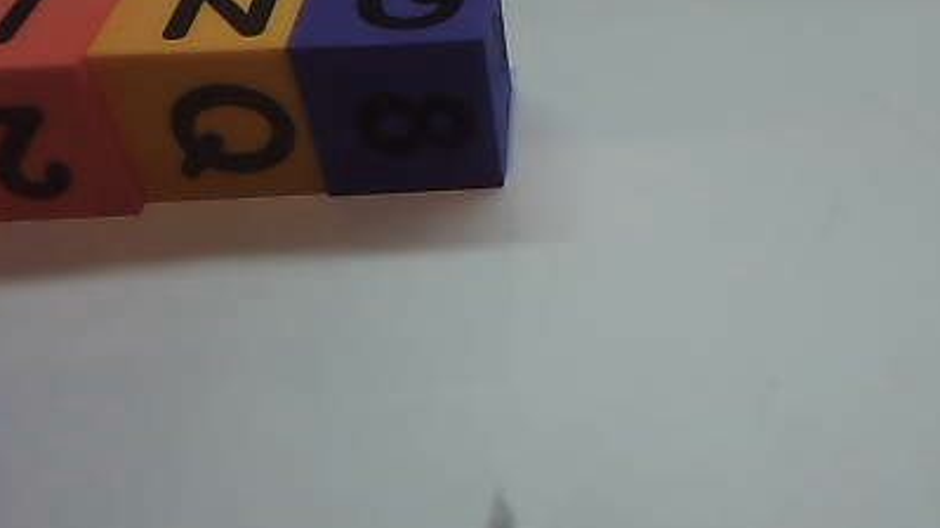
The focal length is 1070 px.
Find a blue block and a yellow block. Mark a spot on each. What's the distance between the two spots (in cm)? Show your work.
Blue block: at (396, 38), depth: about 27.8 cm
Yellow block: at (187, 55), depth: about 27.7 cm
Gap in the image plane: about 5.4 cm
Depth gap = 27.8 - 27.7 = 0.1 cm
Distance = sqrt(gap in the image plane^2 + depth gap^2) = sqrt(5.4^2 + 0.1^2) = 5.4 cm
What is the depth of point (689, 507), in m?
0.227
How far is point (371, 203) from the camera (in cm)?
30.5
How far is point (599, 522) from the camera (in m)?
0.225
